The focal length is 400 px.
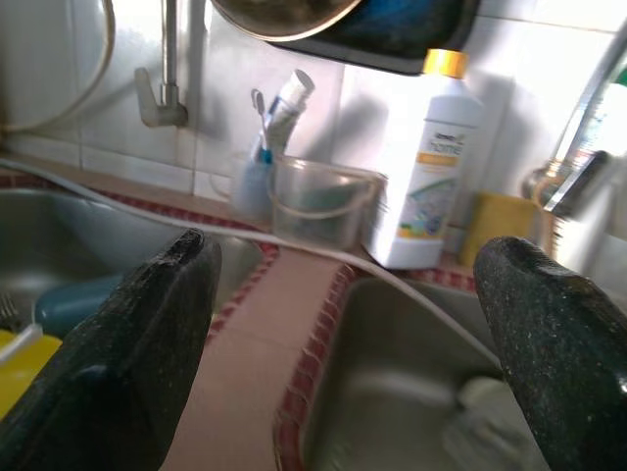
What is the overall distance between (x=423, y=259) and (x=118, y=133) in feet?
1.453

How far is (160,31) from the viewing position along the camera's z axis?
49.2cm

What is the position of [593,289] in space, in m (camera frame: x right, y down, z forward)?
(0.048, 0.010, 0.067)

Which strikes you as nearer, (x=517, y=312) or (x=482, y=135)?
(x=517, y=312)

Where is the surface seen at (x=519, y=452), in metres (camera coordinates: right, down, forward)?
(0.178, 0.191, 0.338)

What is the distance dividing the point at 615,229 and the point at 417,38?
0.894 ft

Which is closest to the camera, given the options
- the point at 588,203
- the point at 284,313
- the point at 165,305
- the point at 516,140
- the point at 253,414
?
the point at 165,305

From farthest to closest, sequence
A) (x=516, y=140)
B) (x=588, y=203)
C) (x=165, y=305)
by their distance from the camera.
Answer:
(x=516, y=140) > (x=588, y=203) > (x=165, y=305)

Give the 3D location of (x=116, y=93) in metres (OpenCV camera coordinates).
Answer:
(-0.264, -0.183, 0.533)

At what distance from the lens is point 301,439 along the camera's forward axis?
209mm

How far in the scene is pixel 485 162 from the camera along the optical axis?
1.472 ft

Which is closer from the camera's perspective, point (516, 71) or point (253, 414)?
point (253, 414)

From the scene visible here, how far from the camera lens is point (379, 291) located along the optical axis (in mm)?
422

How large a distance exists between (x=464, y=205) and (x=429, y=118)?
0.481 ft

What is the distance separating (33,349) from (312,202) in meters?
0.306

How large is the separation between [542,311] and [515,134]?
0.422 m

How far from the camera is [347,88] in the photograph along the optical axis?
1.520ft

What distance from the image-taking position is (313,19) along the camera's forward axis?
0.403 meters

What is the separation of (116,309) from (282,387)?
191 millimetres

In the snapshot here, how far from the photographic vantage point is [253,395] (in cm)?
22.6

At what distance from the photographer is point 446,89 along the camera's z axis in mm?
359

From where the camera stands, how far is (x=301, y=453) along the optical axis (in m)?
0.201

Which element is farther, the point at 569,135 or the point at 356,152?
the point at 356,152
